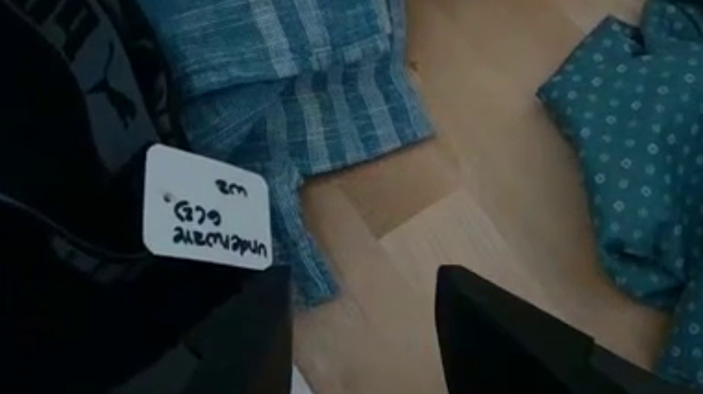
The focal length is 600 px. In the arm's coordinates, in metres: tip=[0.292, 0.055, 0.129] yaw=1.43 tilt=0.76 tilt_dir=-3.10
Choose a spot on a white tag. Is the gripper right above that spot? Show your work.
White tag: pixel (204, 208)
Where the gripper would land: (393, 363)
Offset right in the image ≈ -0.055 m
Offset up in the image ≈ 0.042 m
Image right, in the arm's axes = (cos(yaw), sin(yaw)) = (cos(1.43), sin(1.43)) = (0.140, 0.990)
Image up, in the arm's axes = (-sin(yaw), cos(yaw)) = (-0.990, 0.140)
Move = offset right × image right + offset up × image up = -0.055 × (0.140, 0.990) + 0.042 × (-0.990, 0.140) = (-0.049, -0.049) m
Target = tip + move = (0.292, 0.055) + (-0.049, -0.049) = (0.243, 0.006) m
Distance to move = √((-0.049)² + (-0.049)²) = 0.069 m
Lined up (within 0.02 m)? 0.069 ≥ 0.02, so no
